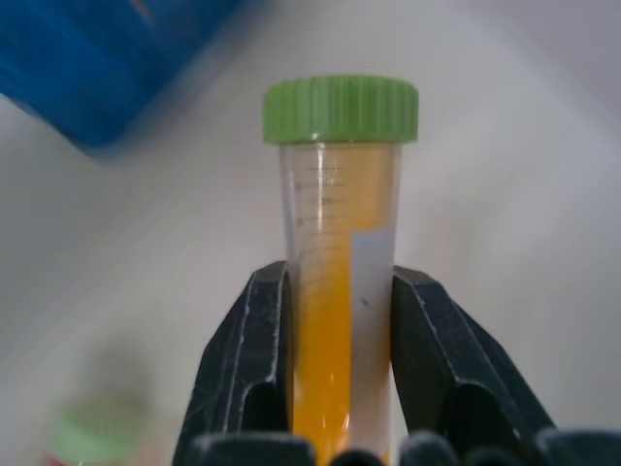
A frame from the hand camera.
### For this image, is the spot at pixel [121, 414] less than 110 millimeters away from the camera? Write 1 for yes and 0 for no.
0

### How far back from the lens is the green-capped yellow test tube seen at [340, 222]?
In camera coordinates, the green-capped yellow test tube seen at [340, 222] has a depth of 77 millimeters.

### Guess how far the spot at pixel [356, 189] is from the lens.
The spot at pixel [356, 189] lies at roughly 76 millimeters from the camera.

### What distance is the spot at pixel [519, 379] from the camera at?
Looking through the camera, the spot at pixel [519, 379] is about 60 millimeters away.

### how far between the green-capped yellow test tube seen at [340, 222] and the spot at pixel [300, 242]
Between the green-capped yellow test tube seen at [340, 222] and the spot at pixel [300, 242], the distance is 10 millimeters.

